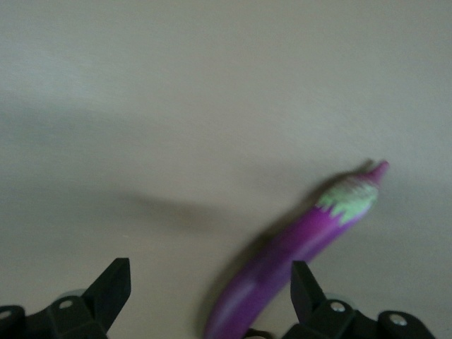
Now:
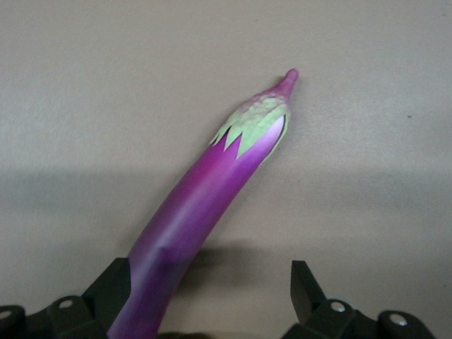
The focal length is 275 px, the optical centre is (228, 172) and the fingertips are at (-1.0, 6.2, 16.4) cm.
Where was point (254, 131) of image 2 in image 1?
[355, 210]
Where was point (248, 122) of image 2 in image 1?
[352, 202]
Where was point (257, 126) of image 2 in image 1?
[357, 206]
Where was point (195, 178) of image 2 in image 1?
[305, 233]
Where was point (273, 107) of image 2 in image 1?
[371, 194]
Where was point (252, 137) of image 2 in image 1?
[352, 213]
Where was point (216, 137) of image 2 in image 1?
[322, 203]
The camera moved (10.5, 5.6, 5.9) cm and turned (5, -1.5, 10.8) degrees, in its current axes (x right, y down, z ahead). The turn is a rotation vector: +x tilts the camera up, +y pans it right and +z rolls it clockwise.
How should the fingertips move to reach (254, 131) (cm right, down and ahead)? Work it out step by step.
Match in image 1: (355, 210)
Lens distortion: small
Without the rotation = (355, 210) rotated by (-5, 1.5, -10.8) degrees = (373, 209)
Shift in x = 373 - 254 = 119 px
Pixels from centre = 373 - 228 = 145 px
Depth = (focal length * move right - pixels from centre * move ahead) / shift = (275 * 10.5 - 145 * 5.9) / 119 = (2887.5 - 855.5) / 119 = 2032 / 119 = 17.1 cm
Right of the camera = (x - centre x) * depth / focal length = (254 - 228) * 17.1 / 275 = 1.6 cm
Down from the camera = (y - centre y) * depth / focal length = (131 - 172) * 17.1 / 275 = -2.5 cm
From the fingertips = (right, down, depth) - fingertips = (1.6, -2.5, 17.1) - (-1.0, 6.2, 16.4) = (2.6, -8.7, 0.7) cm
Between the fingers? no
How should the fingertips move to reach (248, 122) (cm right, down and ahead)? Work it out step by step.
Match in image 1: (352, 202)
Lens distortion: small
Without the rotation = (352, 202) rotated by (-5, 1.5, -10.8) degrees = (368, 202)
Shift in x = 368 - 248 = 120 px
Pixels from centre = 368 - 228 = 140 px
Depth = (focal length * move right - pixels from centre * move ahead) / shift = (275 * 10.5 - 140 * 5.9) / 120 = (2887.5 - 826) / 120 = 2061.5 / 120 = 17.2 cm
Right of the camera = (x - centre x) * depth / focal length = (248 - 228) * 17.2 / 275 = 1.3 cm
Down from the camera = (y - centre y) * depth / focal length = (122 - 172) * 17.2 / 275 = -3.1 cm
From the fingertips = (right, down, depth) - fingertips = (1.3, -3.1, 17.2) - (-1.0, 6.2, 16.4) = (2.3, -9.3, 0.8) cm
Between the fingers? no
